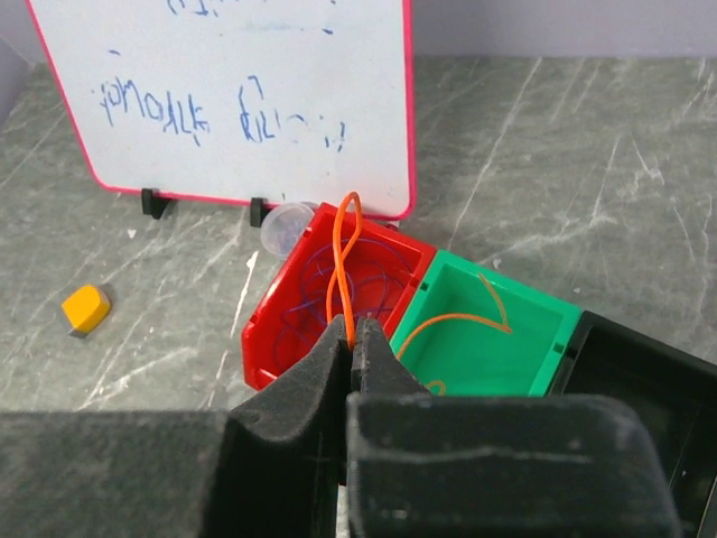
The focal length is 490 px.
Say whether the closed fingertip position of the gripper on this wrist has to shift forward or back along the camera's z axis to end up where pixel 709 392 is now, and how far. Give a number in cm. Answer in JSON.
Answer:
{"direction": "forward", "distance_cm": 19.1}

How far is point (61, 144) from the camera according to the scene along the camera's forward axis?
70.8 centimetres

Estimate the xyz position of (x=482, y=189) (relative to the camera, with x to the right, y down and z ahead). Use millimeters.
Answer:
(128, -82, 498)

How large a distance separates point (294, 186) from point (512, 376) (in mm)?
279

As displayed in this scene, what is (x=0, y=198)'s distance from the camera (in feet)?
2.300

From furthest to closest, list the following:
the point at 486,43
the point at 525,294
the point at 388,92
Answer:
the point at 486,43, the point at 388,92, the point at 525,294

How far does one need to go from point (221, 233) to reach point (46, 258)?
0.250m

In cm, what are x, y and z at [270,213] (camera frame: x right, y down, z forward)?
(-8.8, -5.6, 49.3)

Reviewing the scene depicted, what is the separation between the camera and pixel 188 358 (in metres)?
0.523

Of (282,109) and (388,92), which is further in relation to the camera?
(282,109)

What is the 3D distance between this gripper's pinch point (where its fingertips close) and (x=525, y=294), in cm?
25.5

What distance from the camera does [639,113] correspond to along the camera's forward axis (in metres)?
0.480

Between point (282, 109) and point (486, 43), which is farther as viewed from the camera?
point (486, 43)

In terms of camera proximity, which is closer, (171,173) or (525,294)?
(525,294)

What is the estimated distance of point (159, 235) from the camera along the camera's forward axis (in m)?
0.595

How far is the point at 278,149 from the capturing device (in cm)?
48.3

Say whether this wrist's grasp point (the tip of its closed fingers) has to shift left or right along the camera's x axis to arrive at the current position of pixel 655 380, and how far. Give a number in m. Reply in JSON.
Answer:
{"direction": "right", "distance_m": 0.238}

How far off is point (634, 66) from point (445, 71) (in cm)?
20.3

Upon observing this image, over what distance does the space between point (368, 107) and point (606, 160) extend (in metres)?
0.245

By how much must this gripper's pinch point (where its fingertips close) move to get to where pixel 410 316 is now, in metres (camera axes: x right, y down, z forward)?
(0.042, 0.020, 0.238)

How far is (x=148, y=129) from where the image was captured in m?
0.536

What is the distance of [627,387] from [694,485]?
8.7 centimetres

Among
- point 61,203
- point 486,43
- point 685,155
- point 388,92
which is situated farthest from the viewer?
point 61,203

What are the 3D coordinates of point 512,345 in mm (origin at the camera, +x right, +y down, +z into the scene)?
(139, 69, 432)

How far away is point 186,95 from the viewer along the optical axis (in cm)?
49.4

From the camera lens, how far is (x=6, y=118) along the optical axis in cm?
78.7

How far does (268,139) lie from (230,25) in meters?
0.105
